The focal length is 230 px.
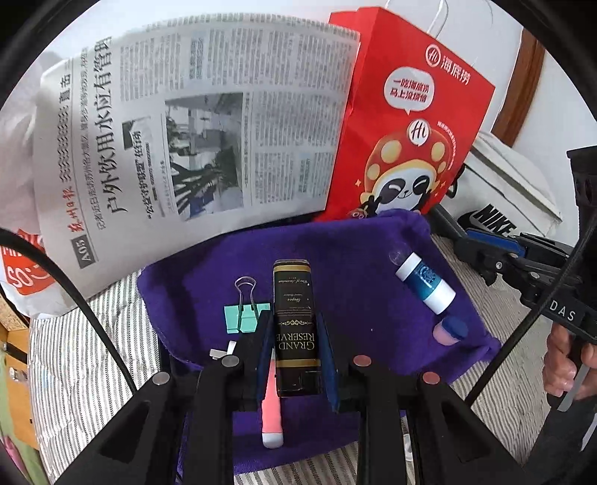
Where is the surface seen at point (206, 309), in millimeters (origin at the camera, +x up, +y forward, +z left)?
(-48, 203, 84)

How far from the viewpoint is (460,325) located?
0.19 m

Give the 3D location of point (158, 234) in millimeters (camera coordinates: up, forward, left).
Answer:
(19, 155, 106)

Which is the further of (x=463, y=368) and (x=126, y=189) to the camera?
(x=463, y=368)

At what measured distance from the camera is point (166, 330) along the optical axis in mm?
159

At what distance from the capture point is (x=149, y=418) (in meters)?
0.04

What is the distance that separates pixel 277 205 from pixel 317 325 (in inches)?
5.47

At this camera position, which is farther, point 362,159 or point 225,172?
point 362,159

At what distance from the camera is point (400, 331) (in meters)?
0.22

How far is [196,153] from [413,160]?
238mm

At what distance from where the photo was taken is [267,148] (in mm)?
177

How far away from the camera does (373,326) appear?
0.719ft

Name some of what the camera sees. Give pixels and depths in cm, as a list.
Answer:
- pink cap (450, 331): 19.3 cm
- red paper bag (406, 141): 21.1 cm
- pink stick (270, 410): 15.0 cm
- green binder clip (244, 315): 19.4 cm
- newspaper (194, 141): 14.8 cm
- purple cloth (355, 254): 26.9 cm

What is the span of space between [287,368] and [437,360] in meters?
0.20

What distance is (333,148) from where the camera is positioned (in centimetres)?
20.0

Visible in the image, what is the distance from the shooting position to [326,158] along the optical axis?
20.5 centimetres

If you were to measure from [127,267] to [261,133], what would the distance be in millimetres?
146

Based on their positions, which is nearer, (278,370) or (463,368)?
(278,370)
